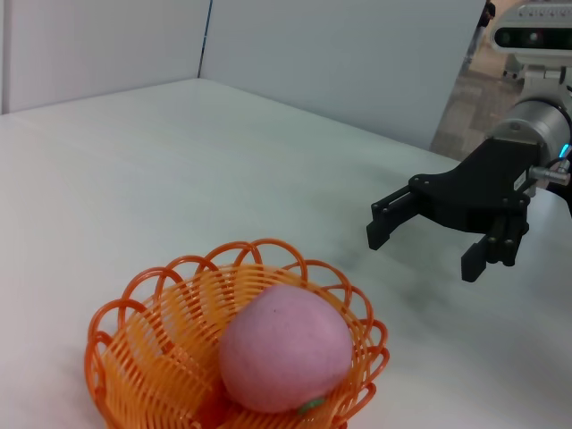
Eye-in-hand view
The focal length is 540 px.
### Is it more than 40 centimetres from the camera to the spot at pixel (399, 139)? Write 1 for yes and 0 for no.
1

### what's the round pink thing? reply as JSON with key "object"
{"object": "peach"}

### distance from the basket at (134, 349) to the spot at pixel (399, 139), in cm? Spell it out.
fifty-nine centimetres

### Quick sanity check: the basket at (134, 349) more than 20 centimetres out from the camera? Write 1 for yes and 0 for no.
1

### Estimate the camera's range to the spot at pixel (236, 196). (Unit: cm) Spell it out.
forty-seven centimetres

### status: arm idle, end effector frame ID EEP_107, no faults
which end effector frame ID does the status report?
The status reports frame ID EEP_107.

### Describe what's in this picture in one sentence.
A pink peach sits in an orange plastic basket on a white table, with a robot arm and its black gripper off to the right.

